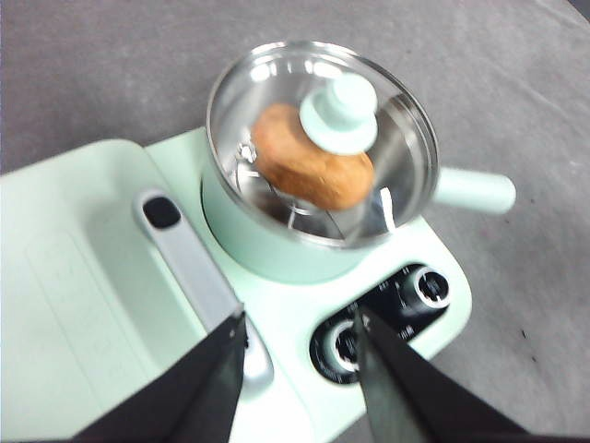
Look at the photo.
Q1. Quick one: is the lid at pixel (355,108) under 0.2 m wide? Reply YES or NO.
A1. YES

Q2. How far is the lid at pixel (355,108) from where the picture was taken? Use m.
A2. 0.239 m

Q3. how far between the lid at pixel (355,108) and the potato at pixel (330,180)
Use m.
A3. 0.052 m

